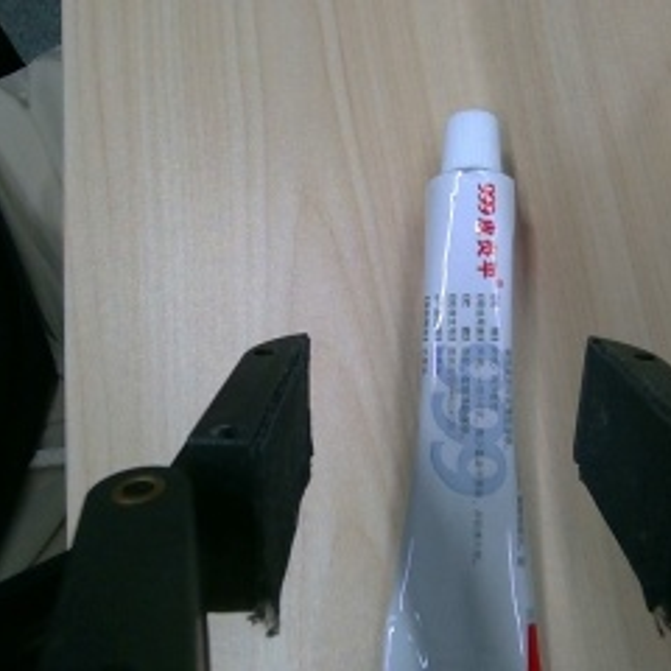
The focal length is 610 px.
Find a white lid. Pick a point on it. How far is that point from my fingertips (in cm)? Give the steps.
Where the fingertips would meet: pixel (433, 370), depth ≈ 11.2 cm
White lid: pixel (473, 130), depth ≈ 15.2 cm
Forward = object depth - fingertip depth = 15.2 - 11.2 = 4.0 cm
Right of the fingertips ≈ 1.3 cm
Down from the fingertips ≈ -5.8 cm
Total distance = √(forward² + right² + down²) = √(4.0² + 1.3² + (-5.8)²) = 7.2 cm
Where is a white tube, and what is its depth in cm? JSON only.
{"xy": [462, 602], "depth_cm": 12.6}
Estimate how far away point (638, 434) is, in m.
0.081
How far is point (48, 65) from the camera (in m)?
0.281
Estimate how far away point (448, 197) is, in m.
0.143
